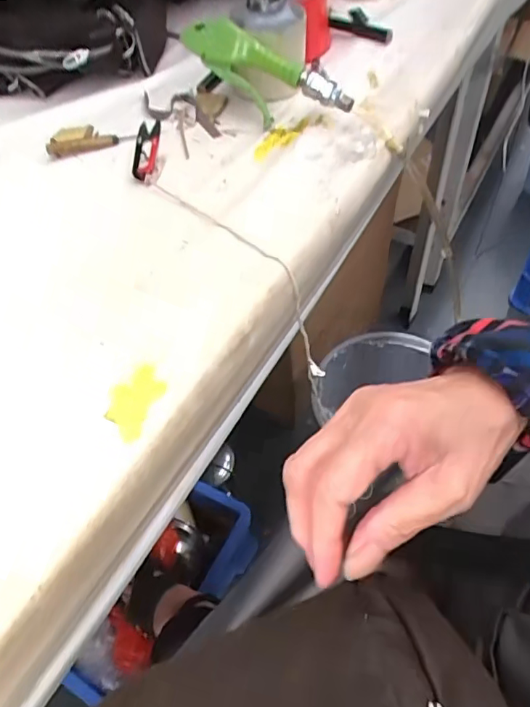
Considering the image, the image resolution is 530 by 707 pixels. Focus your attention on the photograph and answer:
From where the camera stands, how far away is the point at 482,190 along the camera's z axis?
114.7cm

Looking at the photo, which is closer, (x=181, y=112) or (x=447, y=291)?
(x=181, y=112)

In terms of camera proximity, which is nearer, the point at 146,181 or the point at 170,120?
the point at 146,181

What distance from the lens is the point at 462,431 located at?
228 millimetres

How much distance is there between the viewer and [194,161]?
0.506m

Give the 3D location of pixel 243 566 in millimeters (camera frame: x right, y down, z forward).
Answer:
(-37, 369, 942)

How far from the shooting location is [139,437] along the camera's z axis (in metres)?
0.360

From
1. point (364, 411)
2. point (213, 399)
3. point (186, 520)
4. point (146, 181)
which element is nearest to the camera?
point (364, 411)

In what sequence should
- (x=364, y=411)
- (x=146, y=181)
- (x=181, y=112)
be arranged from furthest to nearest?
(x=181, y=112), (x=146, y=181), (x=364, y=411)

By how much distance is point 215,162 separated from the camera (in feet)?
1.634

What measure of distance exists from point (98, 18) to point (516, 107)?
117.4 cm

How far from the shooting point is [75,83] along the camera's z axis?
0.601m

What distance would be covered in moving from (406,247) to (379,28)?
0.597 meters

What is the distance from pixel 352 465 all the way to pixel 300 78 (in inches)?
15.32

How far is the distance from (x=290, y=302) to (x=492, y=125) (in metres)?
1.183

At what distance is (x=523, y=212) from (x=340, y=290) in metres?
0.487

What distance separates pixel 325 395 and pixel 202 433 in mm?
477

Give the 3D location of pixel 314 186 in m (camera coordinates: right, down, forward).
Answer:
(0.045, -0.154, 0.503)

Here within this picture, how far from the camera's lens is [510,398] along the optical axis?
0.242 meters

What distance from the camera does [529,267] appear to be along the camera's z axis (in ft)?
3.398

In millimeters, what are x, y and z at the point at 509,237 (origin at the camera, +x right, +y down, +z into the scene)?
(569, -270, 1267)

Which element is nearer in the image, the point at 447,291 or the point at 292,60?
the point at 292,60

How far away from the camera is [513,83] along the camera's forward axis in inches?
52.52
